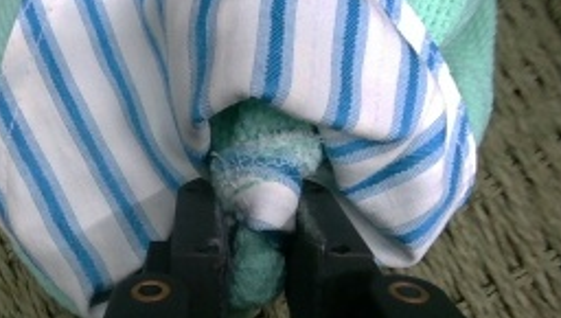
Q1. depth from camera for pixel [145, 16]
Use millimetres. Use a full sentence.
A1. Pixel [145, 16] appears at a camera distance of 93 mm.

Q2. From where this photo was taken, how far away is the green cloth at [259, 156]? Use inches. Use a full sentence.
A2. The green cloth at [259, 156] lies at roughly 3.6 in from the camera.

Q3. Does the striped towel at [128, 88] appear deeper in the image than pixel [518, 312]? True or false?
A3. false

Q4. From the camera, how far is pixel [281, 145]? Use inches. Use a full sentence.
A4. In this image, the depth of pixel [281, 145] is roughly 3.6 in.

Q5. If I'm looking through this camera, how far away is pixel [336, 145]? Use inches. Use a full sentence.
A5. Pixel [336, 145] sits 3.6 in from the camera.

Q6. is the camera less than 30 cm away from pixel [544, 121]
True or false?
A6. true

